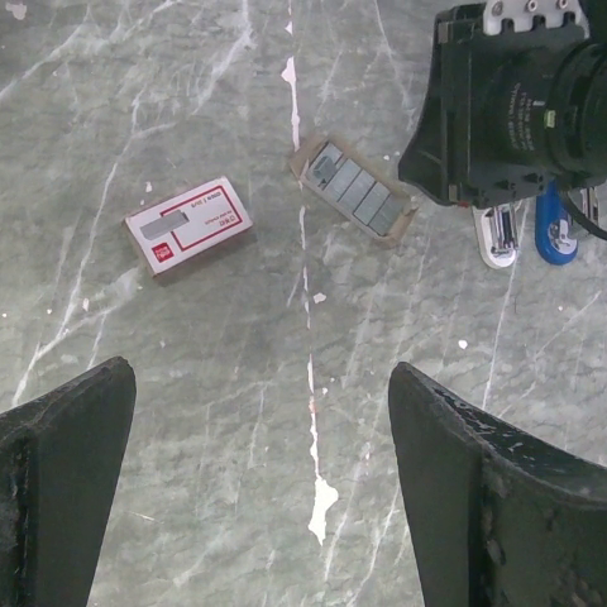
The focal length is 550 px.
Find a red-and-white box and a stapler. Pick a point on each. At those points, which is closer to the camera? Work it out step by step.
Red-and-white box: pixel (189, 225), depth ≈ 32.6 cm
Stapler: pixel (554, 234), depth ≈ 42.5 cm
Comparison: 32.6 < 42.5
Closer to the camera: red-and-white box
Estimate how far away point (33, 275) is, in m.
0.308
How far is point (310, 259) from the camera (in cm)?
36.4
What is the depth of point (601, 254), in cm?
44.8
